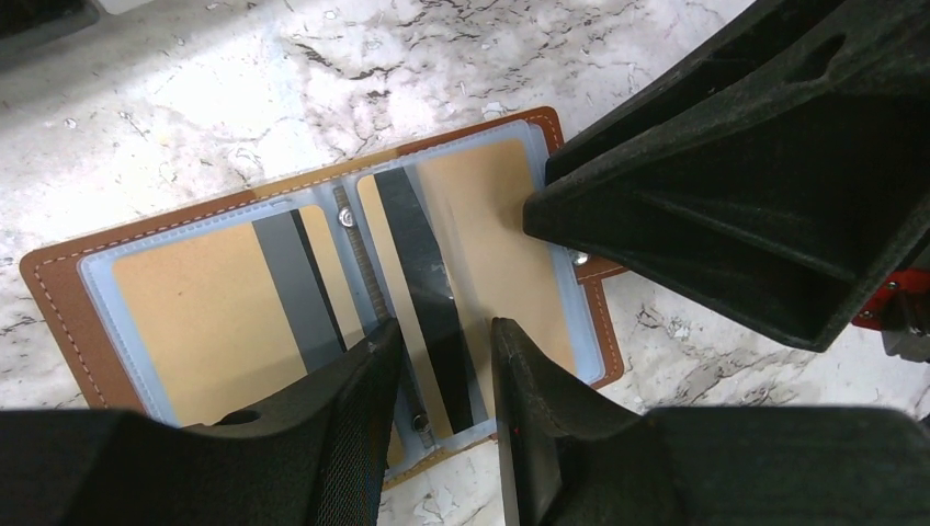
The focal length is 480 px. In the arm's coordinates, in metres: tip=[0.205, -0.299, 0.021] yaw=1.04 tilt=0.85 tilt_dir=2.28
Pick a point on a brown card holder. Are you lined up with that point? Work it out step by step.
Brown card holder: at (49, 263)
Going straight down, the gripper lands at: (435, 321)
Error right in the picture ≈ -0.103 m
Error up in the picture ≈ 0.022 m
Picture right, in the arm's axes = (cos(yaw), sin(yaw)) = (cos(1.04), sin(1.04)) = (0.506, 0.862)
Picture up, in the arm's axes = (-sin(yaw), cos(yaw)) = (-0.862, 0.506)
Move = error right · picture right + error up · picture up = -0.103 · (0.506, 0.862) + 0.022 · (-0.862, 0.506) = (-0.071, -0.078) m
New position = tip + move = (0.205, -0.299) + (-0.071, -0.078) = (0.134, -0.377) m
Length of the move = √((-0.071)² + (-0.078)²) = 0.105 m
Lined up (within 0.02 m)? 0.105 ≥ 0.02, so no
